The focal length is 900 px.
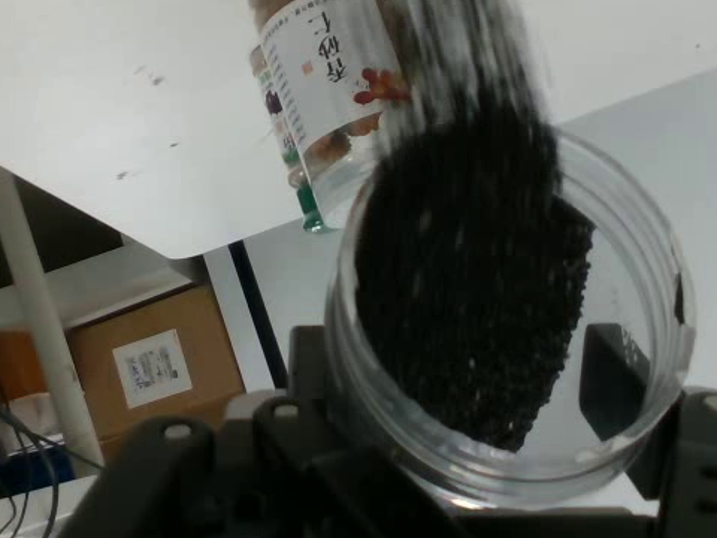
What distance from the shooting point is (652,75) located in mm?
814

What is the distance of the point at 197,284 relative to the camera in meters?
1.363

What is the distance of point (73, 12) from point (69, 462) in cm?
88.5

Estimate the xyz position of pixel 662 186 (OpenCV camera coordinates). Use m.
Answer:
(0.343, -0.094, 1.042)

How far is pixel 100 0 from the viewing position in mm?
382

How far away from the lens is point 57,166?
1.755 ft

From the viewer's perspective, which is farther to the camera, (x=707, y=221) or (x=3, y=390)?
(x=3, y=390)

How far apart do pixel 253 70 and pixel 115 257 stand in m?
0.809

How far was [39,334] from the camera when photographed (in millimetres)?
1158

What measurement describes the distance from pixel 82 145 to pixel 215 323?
0.847m

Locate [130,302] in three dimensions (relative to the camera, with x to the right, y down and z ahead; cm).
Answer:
(-33.8, 5.0, 133.1)

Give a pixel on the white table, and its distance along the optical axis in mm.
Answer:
(42, 47), 400 mm

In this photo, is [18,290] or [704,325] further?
[18,290]

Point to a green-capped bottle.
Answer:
[302,183]

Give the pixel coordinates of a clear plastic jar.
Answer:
[511, 331]

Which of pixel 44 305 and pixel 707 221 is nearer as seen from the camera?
pixel 707 221

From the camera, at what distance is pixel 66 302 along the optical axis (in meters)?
1.235

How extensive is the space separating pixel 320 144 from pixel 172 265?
0.911 meters

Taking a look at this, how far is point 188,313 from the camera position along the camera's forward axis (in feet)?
4.457

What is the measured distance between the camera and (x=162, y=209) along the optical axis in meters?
0.686
